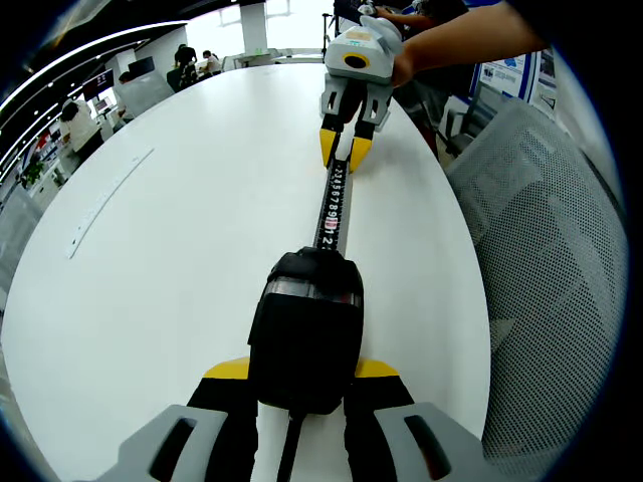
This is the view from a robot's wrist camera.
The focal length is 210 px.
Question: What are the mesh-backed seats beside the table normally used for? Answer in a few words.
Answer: Sitting on.

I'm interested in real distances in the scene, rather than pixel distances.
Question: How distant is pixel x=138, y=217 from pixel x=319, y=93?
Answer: Around 553 millimetres

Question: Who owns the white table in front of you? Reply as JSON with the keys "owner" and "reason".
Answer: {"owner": null, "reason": "I can't tell from the photo who owns the table."}

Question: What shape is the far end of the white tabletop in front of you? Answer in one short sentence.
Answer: The far end of the white tabletop is rounded.

